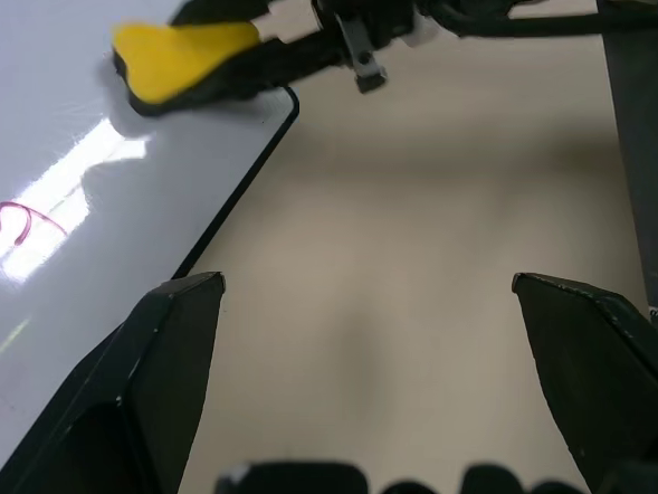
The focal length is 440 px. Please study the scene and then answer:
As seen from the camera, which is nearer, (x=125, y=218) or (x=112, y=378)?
(x=112, y=378)

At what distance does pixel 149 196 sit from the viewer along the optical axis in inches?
7.58

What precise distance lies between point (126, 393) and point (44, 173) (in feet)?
0.48

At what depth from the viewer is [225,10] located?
0.19 metres

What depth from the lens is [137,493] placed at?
0.07 m

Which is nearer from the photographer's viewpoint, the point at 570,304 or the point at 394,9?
the point at 570,304

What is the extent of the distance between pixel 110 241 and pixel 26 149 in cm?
4.7

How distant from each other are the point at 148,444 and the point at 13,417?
11.1 centimetres

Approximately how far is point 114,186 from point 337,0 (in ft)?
0.39

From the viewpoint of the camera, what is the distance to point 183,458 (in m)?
0.07

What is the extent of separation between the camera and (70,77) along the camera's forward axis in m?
0.19

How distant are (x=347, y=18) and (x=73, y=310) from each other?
0.15m

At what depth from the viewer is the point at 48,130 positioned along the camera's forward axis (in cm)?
17.7

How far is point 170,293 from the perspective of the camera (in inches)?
3.06

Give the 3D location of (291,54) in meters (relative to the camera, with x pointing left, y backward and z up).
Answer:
(0.016, -0.186, 0.081)

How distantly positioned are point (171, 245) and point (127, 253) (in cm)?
1.8

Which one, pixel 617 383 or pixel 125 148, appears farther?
pixel 125 148

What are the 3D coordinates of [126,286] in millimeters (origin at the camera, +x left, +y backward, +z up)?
(79, -174, -16)

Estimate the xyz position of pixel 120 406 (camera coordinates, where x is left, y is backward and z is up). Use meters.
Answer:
(0.028, -0.058, -0.021)

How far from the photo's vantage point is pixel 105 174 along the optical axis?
18.5 cm

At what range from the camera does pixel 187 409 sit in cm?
7.7
